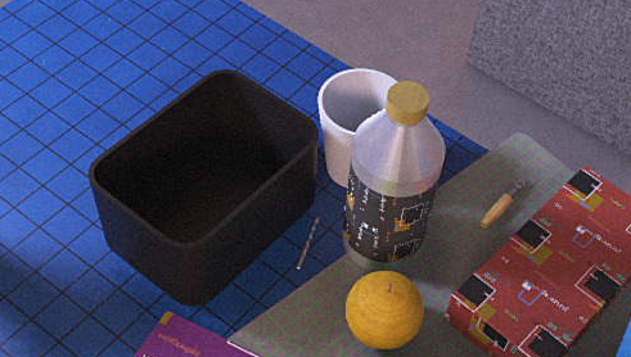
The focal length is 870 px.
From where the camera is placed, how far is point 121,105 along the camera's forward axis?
0.833m

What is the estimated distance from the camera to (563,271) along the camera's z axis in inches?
27.16

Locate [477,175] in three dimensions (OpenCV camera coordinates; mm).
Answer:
(149, -3, 800)

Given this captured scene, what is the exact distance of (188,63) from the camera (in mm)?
871

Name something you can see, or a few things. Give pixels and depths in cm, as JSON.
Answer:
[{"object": "bottle", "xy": [392, 181], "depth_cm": 63.4}, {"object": "plug", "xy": [501, 204], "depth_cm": 76.6}, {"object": "bin", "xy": [204, 184], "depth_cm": 77.7}]

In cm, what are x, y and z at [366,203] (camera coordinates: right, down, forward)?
(3.9, 1.9, 66.7)

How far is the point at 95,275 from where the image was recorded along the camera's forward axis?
71.9 cm

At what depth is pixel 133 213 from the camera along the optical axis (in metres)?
0.655

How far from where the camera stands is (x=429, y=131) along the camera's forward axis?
633mm

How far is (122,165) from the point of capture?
0.712 m

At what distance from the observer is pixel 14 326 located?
2.259 ft
